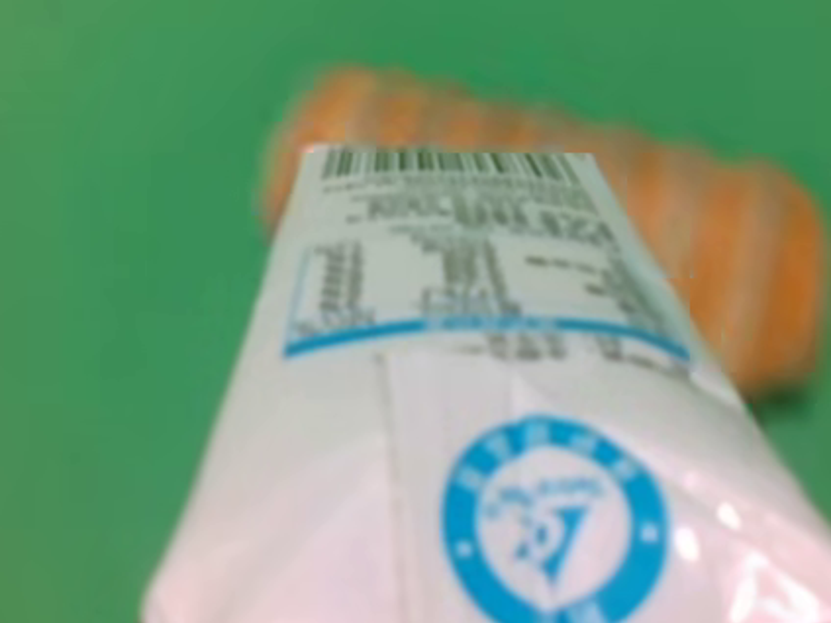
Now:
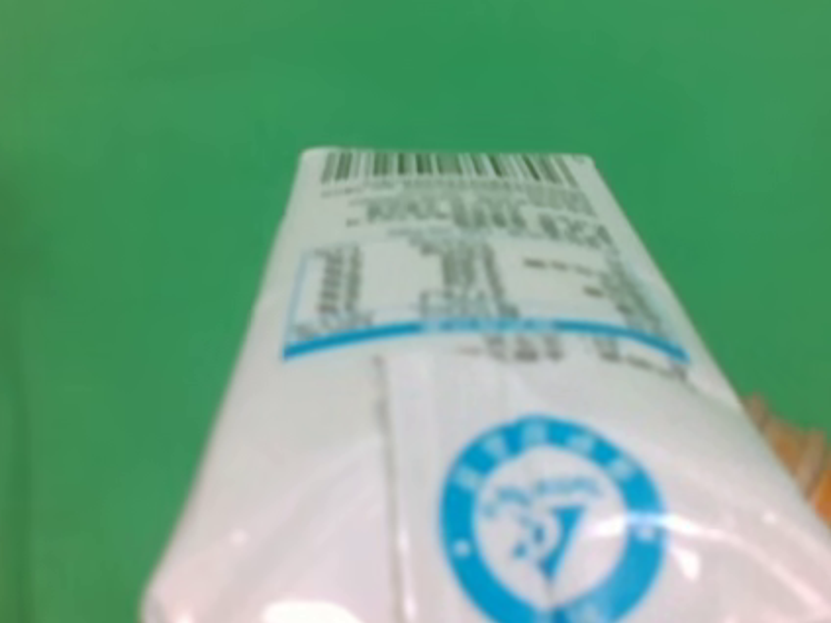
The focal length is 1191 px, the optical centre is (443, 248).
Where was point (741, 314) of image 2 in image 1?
[566, 29]
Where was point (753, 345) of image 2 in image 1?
[586, 61]
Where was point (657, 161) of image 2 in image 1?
out of view
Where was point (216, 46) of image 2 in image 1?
out of view
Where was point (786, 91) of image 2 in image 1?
out of view
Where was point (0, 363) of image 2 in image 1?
out of view
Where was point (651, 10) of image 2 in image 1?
out of view
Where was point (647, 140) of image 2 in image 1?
out of view
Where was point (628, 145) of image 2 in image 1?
out of view
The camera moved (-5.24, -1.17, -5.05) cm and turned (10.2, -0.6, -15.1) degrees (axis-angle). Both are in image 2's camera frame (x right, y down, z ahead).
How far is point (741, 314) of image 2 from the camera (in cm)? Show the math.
Same point in image 1: (566, 29)
Lens distortion: small
Without the rotation = (566, 29) rotated by (-10.2, 0.6, 15.1) degrees = (601, 281)
Parallax in x = 601 − 741 = -140 px
Pixels from centre = 601 − 443 = 158 px
Depth = (focal length × move right − pixels from centre × move ahead) ÷ parallax = (1191 × (-5.24) − 158 × (-5.05)) ÷ (-140) = (-6240.84 − (-797.9)) ÷ (-140) = -5442.94 ÷ (-140) = 38.9 cm
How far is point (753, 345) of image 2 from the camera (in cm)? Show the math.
Same point in image 1: (586, 61)
Lens distortion: small
Without the rotation = (586, 61) rotated by (-10.2, 0.6, 15.1) degrees = (613, 317)
Parallax in x = 613 − 753 = -140 px
Pixels from centre = 613 − 443 = 170 px
Depth = (focal length × move right − pixels from centre × move ahead) ÷ parallax = (1191 × (-5.24) − 170 × (-5.05)) ÷ (-140) = (-6240.84 − (-858.5)) ÷ (-140) = -5382.34 ÷ (-140) = 38.4 cm
